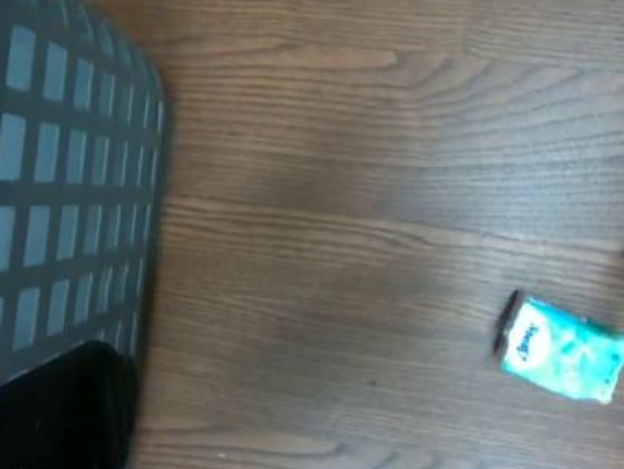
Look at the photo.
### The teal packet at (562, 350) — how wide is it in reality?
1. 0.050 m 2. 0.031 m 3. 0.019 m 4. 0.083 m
1

